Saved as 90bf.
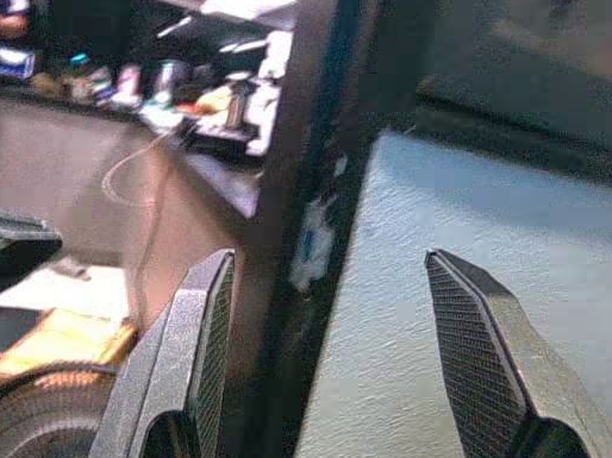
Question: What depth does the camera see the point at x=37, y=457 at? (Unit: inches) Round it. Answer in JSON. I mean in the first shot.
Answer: {"value_in": 22}

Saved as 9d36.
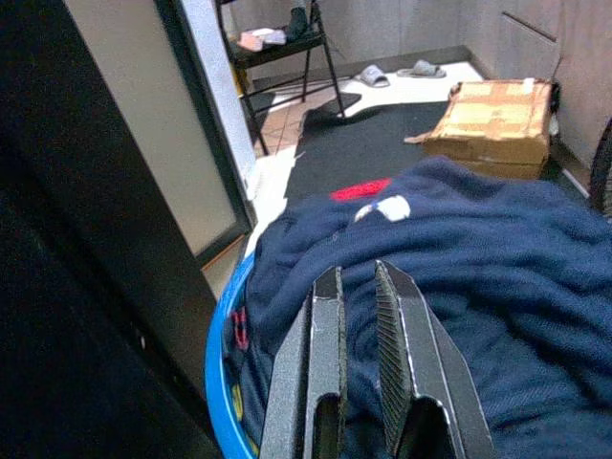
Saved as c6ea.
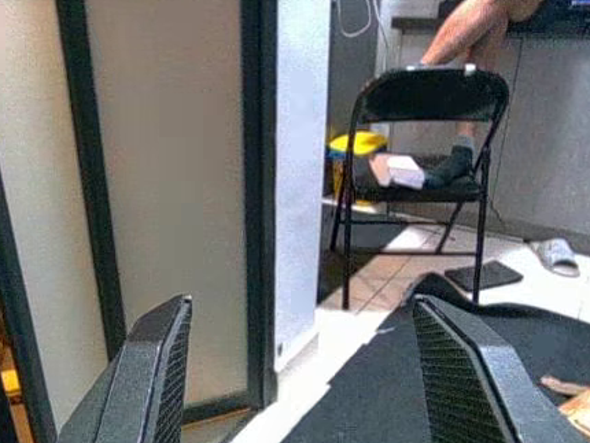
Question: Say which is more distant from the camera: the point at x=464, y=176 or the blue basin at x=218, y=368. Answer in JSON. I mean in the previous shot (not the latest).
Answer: {"value": "point at x=464, y=176"}

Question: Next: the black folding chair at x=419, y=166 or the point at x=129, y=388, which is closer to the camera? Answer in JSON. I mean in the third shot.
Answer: {"value": "point at x=129, y=388"}

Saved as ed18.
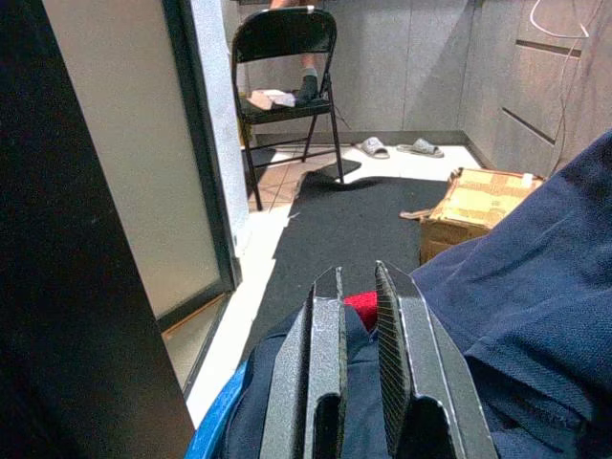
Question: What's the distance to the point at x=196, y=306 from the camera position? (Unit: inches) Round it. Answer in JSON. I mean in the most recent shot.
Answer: {"value_in": 41}

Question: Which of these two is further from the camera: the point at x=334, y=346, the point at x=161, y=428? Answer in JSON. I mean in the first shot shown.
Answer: {"value": "point at x=334, y=346"}

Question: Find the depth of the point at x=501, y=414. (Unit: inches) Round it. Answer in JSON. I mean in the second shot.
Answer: {"value_in": 7}

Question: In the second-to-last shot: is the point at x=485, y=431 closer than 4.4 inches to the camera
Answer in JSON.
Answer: {"value": true}

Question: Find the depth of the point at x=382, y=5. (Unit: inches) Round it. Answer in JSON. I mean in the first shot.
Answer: {"value_in": 11}

